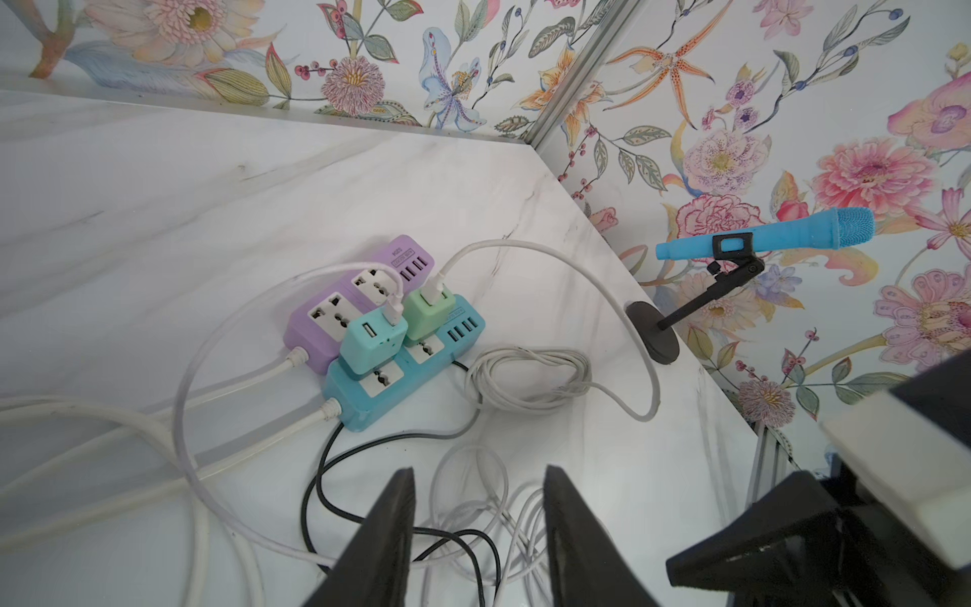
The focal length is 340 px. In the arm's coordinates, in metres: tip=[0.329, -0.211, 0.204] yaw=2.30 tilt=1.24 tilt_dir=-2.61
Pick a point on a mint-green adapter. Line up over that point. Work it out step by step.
Mint-green adapter: at (429, 315)
Spot straight below the gripper: (330, 558)
Error right in the image ≈ 0.018 m
Error up in the image ≈ 0.141 m
Image right, in the arm's axes = (cos(yaw), sin(yaw)) = (cos(2.30), sin(2.30)) = (-0.666, 0.746)
Image up, in the arm's axes = (-sin(yaw), cos(yaw)) = (-0.746, -0.666)
Move = error right × image right + error up × image up = 0.018 × (-0.666, 0.746) + 0.141 × (-0.746, -0.666) = (-0.117, -0.080) m
New position = tip + move = (0.329, -0.211) + (-0.117, -0.080) = (0.212, -0.291) m
Length of the move = √((-0.117)² + (-0.080)²) = 0.142 m
Lined up before moving (within 0.02 m)? 0.142 ≥ 0.02, so no
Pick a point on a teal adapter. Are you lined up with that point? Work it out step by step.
Teal adapter: at (373, 337)
Spot straight below the gripper: (330, 558)
Error right in the image ≈ -0.018 m, after correcting for the viewing angle (in raw pixels, the point is right of the landing spot)
Error up in the image ≈ 0.110 m
Image right, in the arm's axes = (cos(yaw), sin(yaw)) = (cos(2.30), sin(2.30)) = (-0.666, 0.746)
Image up, in the arm's axes = (-sin(yaw), cos(yaw)) = (-0.746, -0.666)
Move = error right × image right + error up × image up = -0.018 × (-0.666, 0.746) + 0.110 × (-0.746, -0.666) = (-0.070, -0.087) m
New position = tip + move = (0.329, -0.211) + (-0.070, -0.087) = (0.259, -0.298) m
Length of the move = √((-0.070)² + (-0.087)²) = 0.112 m
Lined up (within 0.02 m)? 0.112 ≥ 0.02, so no
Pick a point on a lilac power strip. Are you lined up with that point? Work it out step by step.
Lilac power strip: at (315, 326)
Spot straight below the gripper: (330, 558)
Error right in the image ≈ -0.056 m
Error up in the image ≈ 0.134 m
Image right, in the arm's axes = (cos(yaw), sin(yaw)) = (cos(2.30), sin(2.30)) = (-0.666, 0.746)
Image up, in the arm's axes = (-sin(yaw), cos(yaw)) = (-0.746, -0.666)
Move = error right × image right + error up × image up = -0.056 × (-0.666, 0.746) + 0.134 × (-0.746, -0.666) = (-0.063, -0.131) m
New position = tip + move = (0.329, -0.211) + (-0.063, -0.131) = (0.266, -0.342) m
Length of the move = √((-0.063)² + (-0.131)²) = 0.145 m
Lined up (within 0.02 m)? 0.145 ≥ 0.02, so no
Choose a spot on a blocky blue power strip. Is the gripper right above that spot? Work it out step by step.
Blocky blue power strip: at (379, 399)
Spot straight below the gripper: (330, 558)
Error right in the image ≈ 0.003 m
Error up in the image ≈ 0.089 m
Image right, in the arm's axes = (cos(yaw), sin(yaw)) = (cos(2.30), sin(2.30)) = (-0.666, 0.746)
Image up, in the arm's axes = (-sin(yaw), cos(yaw)) = (-0.746, -0.666)
Move = error right × image right + error up × image up = 0.003 × (-0.666, 0.746) + 0.089 × (-0.746, -0.666) = (-0.068, -0.057) m
New position = tip + move = (0.329, -0.211) + (-0.068, -0.057) = (0.261, -0.268) m
Length of the move = √((-0.068)² + (-0.057)²) = 0.089 m
Lined up (within 0.02 m)? 0.089 ≥ 0.02, so no
